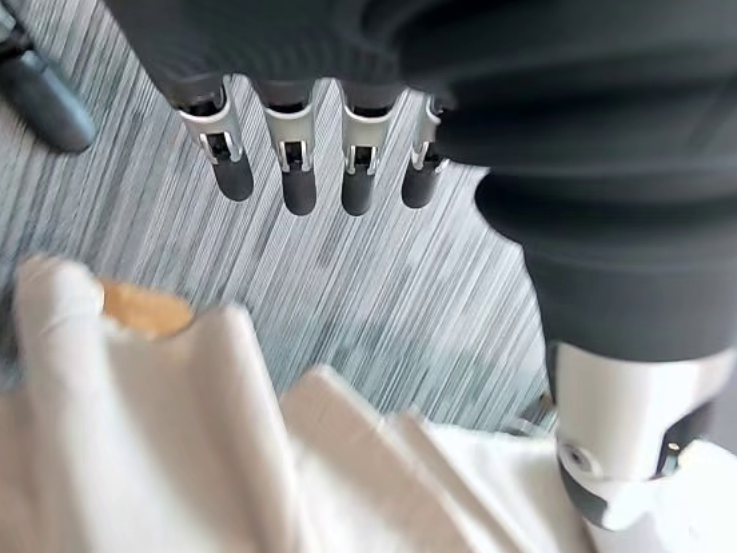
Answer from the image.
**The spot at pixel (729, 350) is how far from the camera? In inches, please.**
Approximately 2.7in.

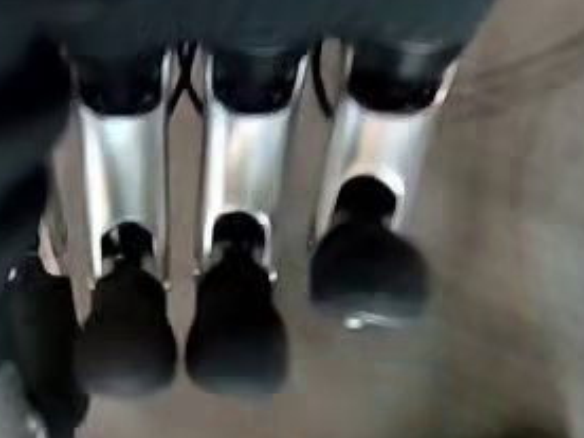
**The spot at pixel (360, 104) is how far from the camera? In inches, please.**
Approximately 5.4in.

